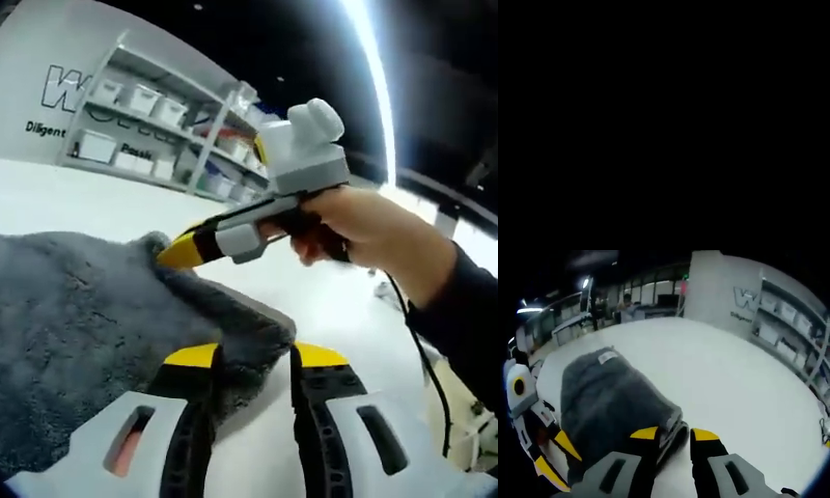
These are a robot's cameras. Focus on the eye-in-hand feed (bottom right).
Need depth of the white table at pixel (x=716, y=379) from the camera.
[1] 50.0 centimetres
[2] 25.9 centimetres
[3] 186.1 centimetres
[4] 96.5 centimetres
2
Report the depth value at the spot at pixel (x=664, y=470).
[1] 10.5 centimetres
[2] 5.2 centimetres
1
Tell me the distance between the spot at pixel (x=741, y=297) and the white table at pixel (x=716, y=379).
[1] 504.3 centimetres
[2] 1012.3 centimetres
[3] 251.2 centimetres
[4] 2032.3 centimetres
3
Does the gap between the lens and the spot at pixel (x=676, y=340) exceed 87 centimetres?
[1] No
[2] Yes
1
